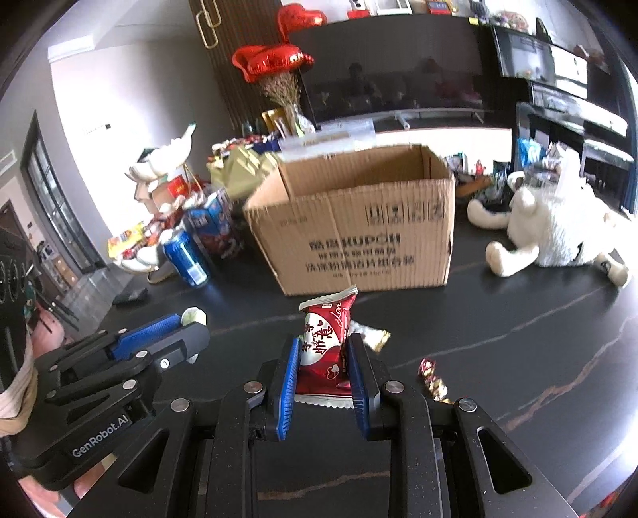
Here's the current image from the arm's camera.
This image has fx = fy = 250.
Estimate depth: the spot at (415, 127). Use a full sentence.
Measured from the camera, the spot at (415, 127) is 111.3 cm away.
Estimate depth: the spot at (152, 283). Use a full sentence.
Measured from the camera, the spot at (152, 283) is 51.6 cm away.
Estimate depth: the spot at (400, 113). Use a full sentence.
Measured from the camera, the spot at (400, 113) is 127.9 cm away.
